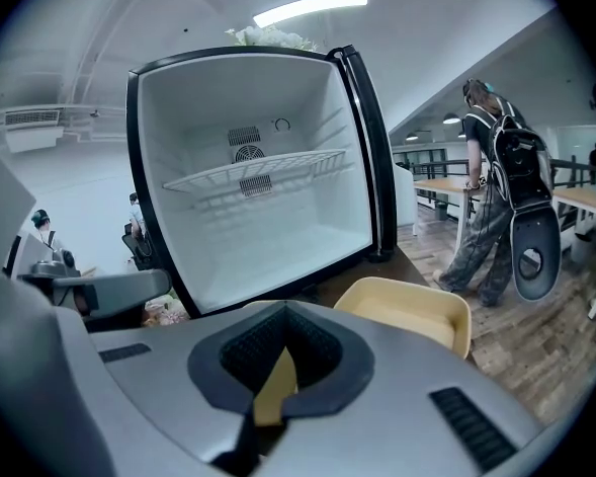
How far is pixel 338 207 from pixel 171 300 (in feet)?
1.49

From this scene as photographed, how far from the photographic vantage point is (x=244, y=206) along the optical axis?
41.3 centimetres

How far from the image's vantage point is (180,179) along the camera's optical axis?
19.2 centimetres

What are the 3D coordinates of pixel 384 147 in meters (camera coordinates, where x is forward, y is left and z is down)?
(0.254, -0.174, -0.178)

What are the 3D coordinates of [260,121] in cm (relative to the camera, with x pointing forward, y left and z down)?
(36.7, 10.7, -34.3)

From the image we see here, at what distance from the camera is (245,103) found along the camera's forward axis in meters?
0.28

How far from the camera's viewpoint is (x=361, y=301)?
0.25 m

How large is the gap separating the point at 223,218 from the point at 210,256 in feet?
0.36

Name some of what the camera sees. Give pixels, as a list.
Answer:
- wire shelf (255,169)

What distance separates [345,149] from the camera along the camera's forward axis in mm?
300

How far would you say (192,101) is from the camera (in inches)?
8.03

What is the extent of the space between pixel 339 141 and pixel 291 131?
7.44 inches

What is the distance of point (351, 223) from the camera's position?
0.38 metres

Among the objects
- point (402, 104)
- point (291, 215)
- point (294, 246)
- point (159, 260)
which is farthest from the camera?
point (402, 104)

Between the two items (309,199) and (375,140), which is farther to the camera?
(309,199)

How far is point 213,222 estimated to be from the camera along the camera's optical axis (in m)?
0.38

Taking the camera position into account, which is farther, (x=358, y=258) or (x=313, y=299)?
(x=358, y=258)

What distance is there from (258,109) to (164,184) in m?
0.32
